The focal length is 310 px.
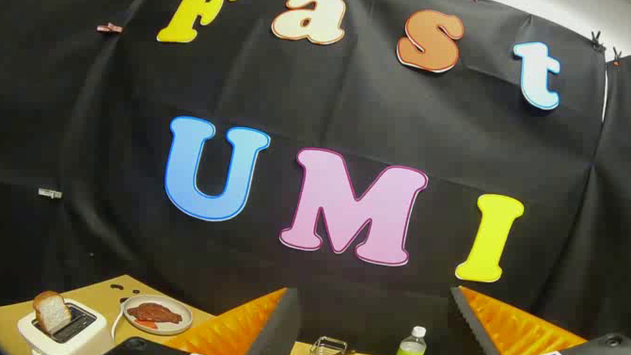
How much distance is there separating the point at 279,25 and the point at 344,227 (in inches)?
28.10

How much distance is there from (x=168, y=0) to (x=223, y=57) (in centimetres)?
46.7

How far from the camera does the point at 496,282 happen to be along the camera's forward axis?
0.756m

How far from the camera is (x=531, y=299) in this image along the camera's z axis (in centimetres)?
74.0

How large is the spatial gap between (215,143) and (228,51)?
328mm

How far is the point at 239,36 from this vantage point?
0.857 metres

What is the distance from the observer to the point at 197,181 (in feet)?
2.815

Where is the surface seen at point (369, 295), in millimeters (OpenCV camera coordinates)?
(135, 378, 796)

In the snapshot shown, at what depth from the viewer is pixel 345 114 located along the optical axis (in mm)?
811

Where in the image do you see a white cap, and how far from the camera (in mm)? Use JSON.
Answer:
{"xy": [419, 331], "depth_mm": 573}

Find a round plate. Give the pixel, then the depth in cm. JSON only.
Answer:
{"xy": [156, 314], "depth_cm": 69.4}

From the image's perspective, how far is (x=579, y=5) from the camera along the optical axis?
0.802m

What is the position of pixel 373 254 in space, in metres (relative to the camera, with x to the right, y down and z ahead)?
(0.149, 0.238, 0.793)

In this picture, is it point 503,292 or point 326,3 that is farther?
point 326,3

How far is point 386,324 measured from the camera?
78.9cm

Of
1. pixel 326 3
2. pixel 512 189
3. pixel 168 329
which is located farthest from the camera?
pixel 326 3

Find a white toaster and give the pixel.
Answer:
[61, 339]

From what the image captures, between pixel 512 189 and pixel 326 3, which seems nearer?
pixel 512 189

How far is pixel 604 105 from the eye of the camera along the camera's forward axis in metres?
0.714

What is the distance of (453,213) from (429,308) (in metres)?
0.333
